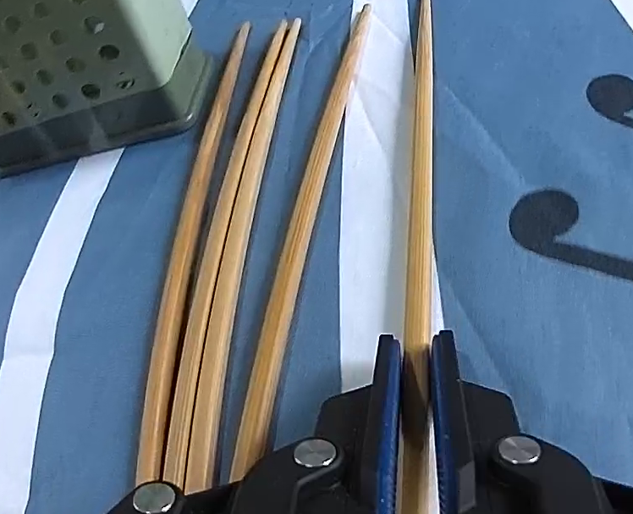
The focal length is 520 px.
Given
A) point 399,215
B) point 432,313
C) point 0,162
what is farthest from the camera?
point 0,162

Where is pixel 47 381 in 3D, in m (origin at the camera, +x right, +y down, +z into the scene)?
(-0.093, 0.043, 0.158)

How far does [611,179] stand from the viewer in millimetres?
144

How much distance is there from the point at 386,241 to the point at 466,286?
0.093 feet

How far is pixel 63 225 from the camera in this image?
20.1 cm

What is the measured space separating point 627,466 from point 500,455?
0.166ft

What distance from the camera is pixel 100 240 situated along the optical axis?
0.189m

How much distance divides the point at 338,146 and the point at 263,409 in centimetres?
9.6

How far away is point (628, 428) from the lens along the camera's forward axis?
103 millimetres

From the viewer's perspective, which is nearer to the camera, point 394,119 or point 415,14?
point 394,119

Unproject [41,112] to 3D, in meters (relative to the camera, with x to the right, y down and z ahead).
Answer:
(-0.128, -0.061, 0.208)

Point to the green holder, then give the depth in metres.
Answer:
[36, 41], 0.177 metres

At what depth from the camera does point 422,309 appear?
5.32 inches

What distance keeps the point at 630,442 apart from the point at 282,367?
0.091m

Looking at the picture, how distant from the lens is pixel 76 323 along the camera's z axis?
0.169 metres

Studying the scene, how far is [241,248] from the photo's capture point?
0.164 m

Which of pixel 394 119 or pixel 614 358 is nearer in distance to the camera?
pixel 614 358

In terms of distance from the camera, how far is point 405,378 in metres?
0.125
